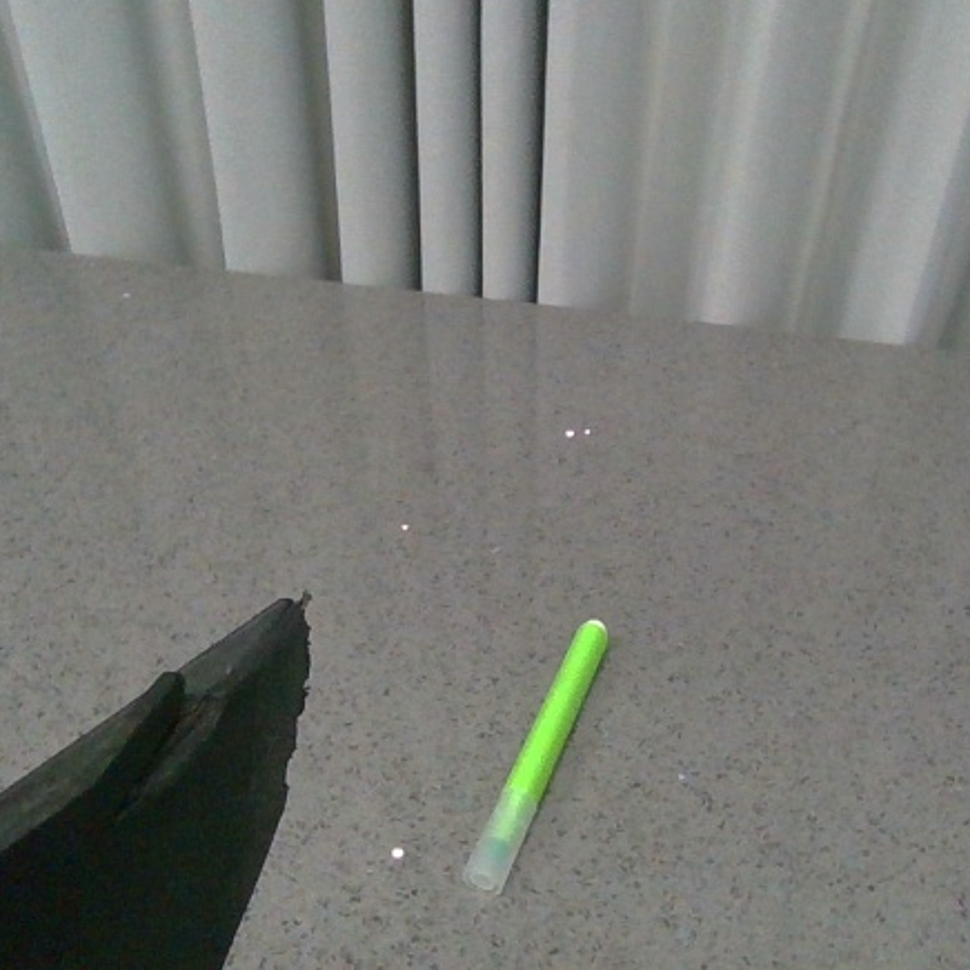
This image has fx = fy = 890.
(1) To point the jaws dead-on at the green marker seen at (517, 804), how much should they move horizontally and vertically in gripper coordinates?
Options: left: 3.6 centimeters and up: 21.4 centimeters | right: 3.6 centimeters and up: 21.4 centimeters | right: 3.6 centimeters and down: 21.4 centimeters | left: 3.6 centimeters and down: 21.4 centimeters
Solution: left: 3.6 centimeters and down: 21.4 centimeters
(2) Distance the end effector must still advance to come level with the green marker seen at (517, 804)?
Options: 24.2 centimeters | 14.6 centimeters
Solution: 14.6 centimeters
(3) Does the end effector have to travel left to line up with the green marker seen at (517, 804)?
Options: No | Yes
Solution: Yes
